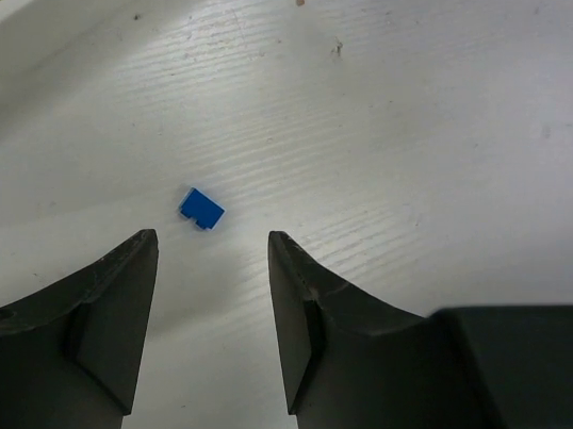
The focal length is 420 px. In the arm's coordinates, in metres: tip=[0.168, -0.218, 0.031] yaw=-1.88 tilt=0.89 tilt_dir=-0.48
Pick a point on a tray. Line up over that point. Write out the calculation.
Tray: pixel (52, 7)
Where the gripper would land: (207, 231)
Error right in the picture ≈ -0.051 m
Error up in the picture ≈ 0.070 m
Picture right, in the arm's axes = (cos(yaw), sin(yaw)) = (cos(-1.88), sin(-1.88)) = (-0.304, -0.953)
Picture up, in the arm's axes = (-sin(yaw), cos(yaw)) = (0.953, -0.304)
Move = error right × picture right + error up × picture up = -0.051 × (-0.304, -0.953) + 0.070 × (0.953, -0.304) = (0.082, 0.027) m
Goal = tip + move = (0.168, -0.218) + (0.082, 0.027) = (0.250, -0.191) m
Distance to move = √(0.082² + 0.027²) = 0.086 m
Lined up already (within 0.02 m)? 0.086 ≥ 0.02, so no
